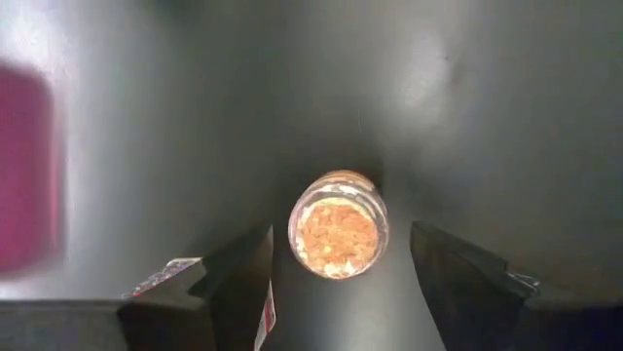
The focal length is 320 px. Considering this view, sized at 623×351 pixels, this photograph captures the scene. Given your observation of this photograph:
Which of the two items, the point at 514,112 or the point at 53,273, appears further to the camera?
the point at 53,273

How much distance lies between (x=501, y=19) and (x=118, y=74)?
210mm

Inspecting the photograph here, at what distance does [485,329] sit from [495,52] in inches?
5.53

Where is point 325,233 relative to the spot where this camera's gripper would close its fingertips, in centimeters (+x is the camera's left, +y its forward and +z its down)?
(0.6, 0.6, 0.1)

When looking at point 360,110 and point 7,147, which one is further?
point 7,147

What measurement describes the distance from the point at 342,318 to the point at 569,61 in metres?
0.18

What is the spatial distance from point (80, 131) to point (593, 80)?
0.924 ft

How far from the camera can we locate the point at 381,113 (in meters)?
0.17

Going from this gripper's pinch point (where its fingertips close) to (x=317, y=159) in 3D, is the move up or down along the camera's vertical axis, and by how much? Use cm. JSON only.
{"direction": "up", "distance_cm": 3.0}

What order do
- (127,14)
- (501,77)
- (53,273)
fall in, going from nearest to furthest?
(501,77) < (127,14) < (53,273)

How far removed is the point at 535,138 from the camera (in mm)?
157

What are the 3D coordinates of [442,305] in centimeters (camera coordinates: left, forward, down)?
(-3.5, 8.6, 3.5)

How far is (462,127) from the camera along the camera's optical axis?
0.530 feet

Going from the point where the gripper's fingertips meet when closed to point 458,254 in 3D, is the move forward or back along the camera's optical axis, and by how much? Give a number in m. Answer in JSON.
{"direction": "back", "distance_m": 0.032}

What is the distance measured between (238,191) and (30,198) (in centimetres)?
14.1

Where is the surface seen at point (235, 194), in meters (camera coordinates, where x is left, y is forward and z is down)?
(0.046, 0.182, 0.009)

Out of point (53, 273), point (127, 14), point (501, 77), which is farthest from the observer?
point (53, 273)

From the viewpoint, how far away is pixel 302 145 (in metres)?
0.17

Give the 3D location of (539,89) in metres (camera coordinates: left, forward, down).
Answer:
(-0.112, 0.155, -0.044)

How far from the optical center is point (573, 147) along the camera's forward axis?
155mm

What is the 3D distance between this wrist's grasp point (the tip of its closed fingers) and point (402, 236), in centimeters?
7.4

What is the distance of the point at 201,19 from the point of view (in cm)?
17.4

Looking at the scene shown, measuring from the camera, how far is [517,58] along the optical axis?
154mm

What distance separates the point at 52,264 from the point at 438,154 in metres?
0.25

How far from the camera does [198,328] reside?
0.173ft

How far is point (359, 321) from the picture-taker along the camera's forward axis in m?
0.18

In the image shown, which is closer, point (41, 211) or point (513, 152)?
point (513, 152)
